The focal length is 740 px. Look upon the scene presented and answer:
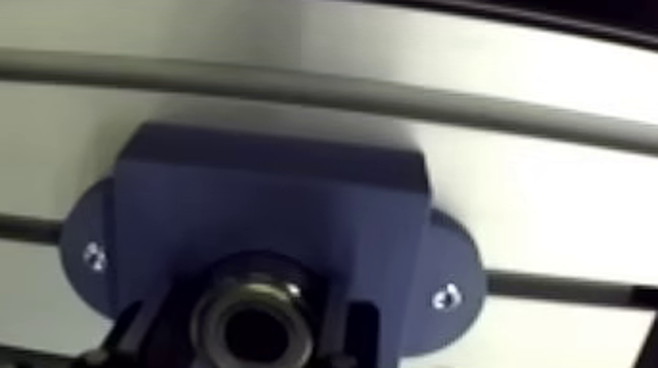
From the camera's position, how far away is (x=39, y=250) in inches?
8.19

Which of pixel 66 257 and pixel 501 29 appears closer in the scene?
pixel 501 29

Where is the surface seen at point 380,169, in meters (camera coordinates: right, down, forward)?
(0.012, -0.003, 0.177)

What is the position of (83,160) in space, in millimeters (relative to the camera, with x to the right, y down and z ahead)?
(-68, -7, 195)

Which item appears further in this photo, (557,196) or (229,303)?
(557,196)

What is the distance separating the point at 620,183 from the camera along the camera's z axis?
0.191 m

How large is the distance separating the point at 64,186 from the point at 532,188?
0.130m

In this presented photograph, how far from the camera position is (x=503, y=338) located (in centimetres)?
21.4

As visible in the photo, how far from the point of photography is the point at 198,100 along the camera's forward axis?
0.187 metres

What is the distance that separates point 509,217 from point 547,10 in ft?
0.189

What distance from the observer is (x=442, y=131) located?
0.188m

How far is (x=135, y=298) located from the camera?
0.182 metres

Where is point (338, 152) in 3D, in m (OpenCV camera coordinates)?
(0.002, -0.008, 0.183)

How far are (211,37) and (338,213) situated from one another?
2.14 inches

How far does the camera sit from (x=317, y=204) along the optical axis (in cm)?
17.0

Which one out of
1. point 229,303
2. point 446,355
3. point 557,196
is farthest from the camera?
point 446,355

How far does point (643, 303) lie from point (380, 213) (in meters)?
0.098

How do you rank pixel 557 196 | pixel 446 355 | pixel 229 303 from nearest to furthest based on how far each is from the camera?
1. pixel 229 303
2. pixel 557 196
3. pixel 446 355

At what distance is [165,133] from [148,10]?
0.103 feet

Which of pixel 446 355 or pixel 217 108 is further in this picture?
pixel 446 355

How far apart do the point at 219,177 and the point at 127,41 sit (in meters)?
0.045

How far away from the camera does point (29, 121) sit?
7.51 inches

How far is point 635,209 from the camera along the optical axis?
0.194m
